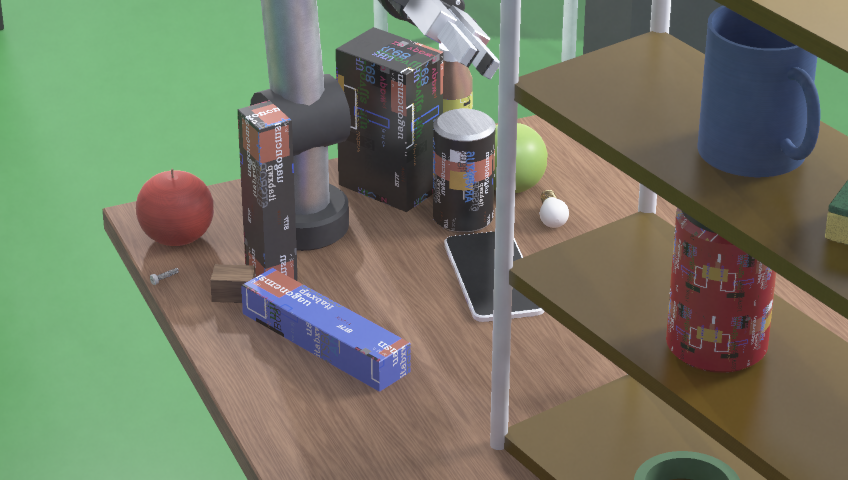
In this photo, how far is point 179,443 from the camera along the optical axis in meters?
3.214

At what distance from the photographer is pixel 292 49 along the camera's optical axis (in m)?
2.155

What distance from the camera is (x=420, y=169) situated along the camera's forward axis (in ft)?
7.590

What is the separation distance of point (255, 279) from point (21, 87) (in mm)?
2138

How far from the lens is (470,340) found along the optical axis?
2118 mm

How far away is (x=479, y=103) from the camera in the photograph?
411.1 cm

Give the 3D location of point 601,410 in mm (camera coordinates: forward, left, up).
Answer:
(1996, -168, -161)

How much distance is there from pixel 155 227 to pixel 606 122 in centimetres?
67.7

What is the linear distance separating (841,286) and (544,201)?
31.95 inches

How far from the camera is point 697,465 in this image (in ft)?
6.232

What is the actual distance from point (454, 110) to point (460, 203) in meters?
0.100

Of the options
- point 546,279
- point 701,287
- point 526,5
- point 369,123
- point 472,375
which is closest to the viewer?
point 701,287

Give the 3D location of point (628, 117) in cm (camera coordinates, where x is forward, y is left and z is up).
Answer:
(171.5, -16.6, 9.9)

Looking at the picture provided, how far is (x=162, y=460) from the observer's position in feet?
10.432

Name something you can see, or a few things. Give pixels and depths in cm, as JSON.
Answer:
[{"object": "bulb", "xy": [553, 210], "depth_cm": 227.5}, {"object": "mug", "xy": [756, 99], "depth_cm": 160.0}]

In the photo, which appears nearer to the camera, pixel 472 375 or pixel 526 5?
pixel 472 375

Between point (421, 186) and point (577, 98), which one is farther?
point (421, 186)

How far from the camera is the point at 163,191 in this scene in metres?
2.220
